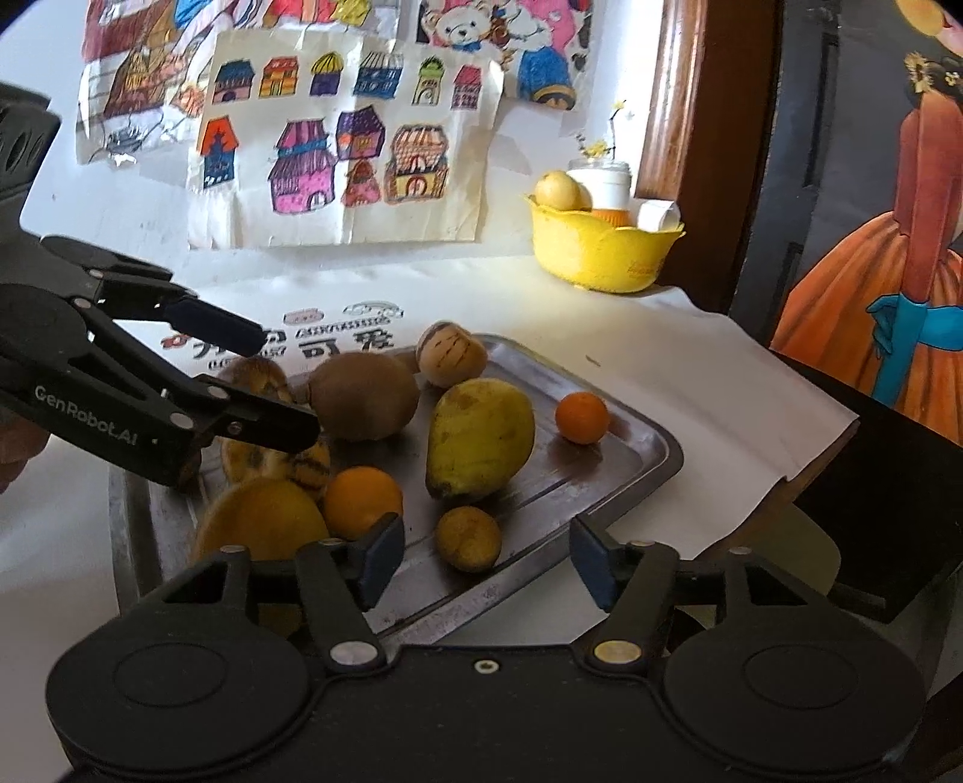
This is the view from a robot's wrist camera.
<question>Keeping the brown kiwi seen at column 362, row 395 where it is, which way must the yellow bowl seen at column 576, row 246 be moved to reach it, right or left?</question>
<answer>Left</answer>
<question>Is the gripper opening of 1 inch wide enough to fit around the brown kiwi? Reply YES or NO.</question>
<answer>NO</answer>
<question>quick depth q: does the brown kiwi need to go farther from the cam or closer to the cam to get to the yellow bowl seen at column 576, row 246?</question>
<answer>Farther</answer>
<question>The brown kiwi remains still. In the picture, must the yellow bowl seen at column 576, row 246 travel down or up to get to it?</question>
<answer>Down</answer>
